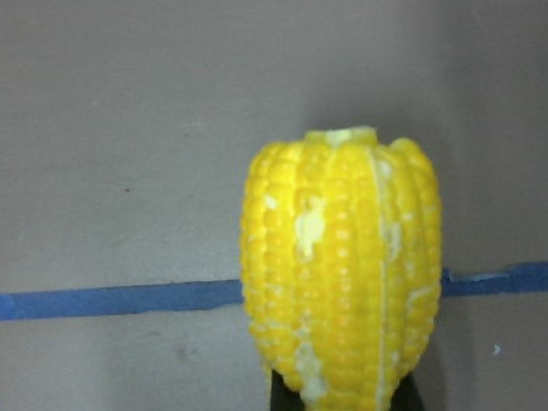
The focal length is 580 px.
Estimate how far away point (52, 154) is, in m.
0.214
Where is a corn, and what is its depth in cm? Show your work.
Location: (343, 262)
Edges: (247, 311), (435, 311)
Apparent size = 435 - 247 = 188 px
Physical size ≈ 4.8 cm
Distance from the camera = focal length × physical size / apparent size = 580 × 4.8 / 188 = 14.8 cm
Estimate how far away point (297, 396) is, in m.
0.140
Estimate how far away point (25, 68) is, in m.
0.214
